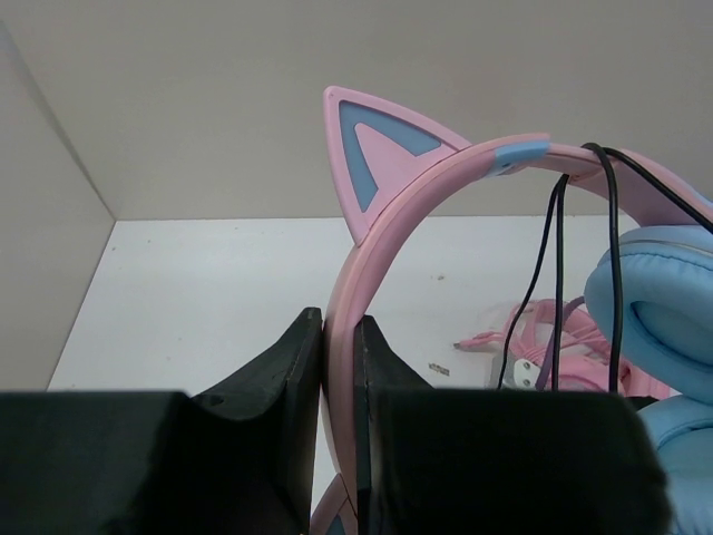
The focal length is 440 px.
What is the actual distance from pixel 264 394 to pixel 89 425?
46mm

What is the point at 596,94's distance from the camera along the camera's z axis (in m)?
0.634

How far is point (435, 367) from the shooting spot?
630 millimetres

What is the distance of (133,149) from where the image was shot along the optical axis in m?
0.676

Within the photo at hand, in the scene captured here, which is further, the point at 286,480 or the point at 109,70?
the point at 109,70

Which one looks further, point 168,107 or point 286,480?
point 168,107

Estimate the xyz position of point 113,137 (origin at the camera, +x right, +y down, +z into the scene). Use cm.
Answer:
(-36.9, -20.3, 65.7)

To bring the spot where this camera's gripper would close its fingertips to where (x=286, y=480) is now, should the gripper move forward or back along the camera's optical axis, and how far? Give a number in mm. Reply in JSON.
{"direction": "back", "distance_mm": 74}

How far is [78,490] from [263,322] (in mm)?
654

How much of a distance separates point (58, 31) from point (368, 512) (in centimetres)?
68.3

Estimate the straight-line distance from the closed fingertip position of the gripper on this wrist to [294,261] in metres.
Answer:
0.605

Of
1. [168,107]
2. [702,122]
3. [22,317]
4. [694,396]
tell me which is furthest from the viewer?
[702,122]

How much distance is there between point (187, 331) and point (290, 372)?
2.020 feet

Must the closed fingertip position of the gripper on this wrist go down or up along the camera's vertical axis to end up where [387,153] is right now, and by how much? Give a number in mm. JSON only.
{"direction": "up", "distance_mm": 54}

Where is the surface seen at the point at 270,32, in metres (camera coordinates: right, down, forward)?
(-0.109, -0.301, 0.547)

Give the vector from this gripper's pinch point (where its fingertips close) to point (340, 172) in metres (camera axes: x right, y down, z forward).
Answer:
(0.001, -0.047, -0.015)

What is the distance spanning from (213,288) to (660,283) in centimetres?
64.5

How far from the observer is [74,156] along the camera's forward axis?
677 millimetres

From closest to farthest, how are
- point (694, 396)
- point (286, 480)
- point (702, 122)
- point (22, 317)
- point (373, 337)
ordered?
point (286, 480)
point (373, 337)
point (694, 396)
point (22, 317)
point (702, 122)

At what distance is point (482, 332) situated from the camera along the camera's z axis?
66.9cm

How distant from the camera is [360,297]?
0.130m

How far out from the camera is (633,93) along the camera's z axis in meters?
0.636

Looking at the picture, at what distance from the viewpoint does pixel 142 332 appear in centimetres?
65.1

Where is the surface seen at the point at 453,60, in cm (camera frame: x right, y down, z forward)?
(13.1, -28.4, 58.6)

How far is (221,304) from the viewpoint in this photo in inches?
27.04

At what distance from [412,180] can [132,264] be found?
71.1 cm

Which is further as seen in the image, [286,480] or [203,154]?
[203,154]
